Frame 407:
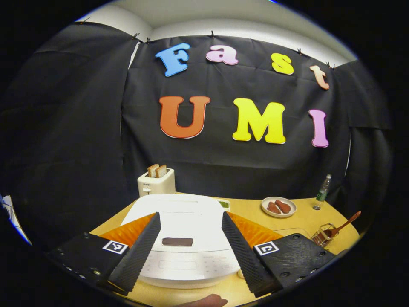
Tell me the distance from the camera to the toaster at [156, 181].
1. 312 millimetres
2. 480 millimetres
2.
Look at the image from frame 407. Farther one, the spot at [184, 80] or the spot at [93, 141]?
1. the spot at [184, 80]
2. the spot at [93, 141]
1.
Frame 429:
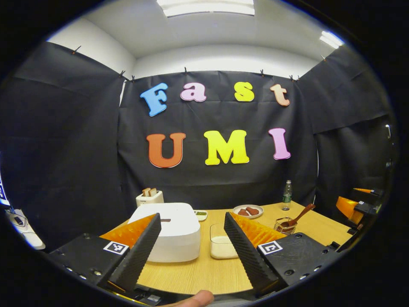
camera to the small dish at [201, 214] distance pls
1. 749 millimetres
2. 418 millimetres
1.
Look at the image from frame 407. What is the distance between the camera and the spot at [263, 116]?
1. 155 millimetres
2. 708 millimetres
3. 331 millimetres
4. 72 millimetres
2.
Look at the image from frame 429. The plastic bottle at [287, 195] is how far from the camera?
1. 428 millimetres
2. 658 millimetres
2.
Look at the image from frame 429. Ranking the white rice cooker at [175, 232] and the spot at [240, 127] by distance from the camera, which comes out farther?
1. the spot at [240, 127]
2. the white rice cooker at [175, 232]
1.
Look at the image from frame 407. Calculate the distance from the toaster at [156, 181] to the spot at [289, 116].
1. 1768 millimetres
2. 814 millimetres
2.
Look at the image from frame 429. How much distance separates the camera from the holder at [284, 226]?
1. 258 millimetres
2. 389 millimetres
2.
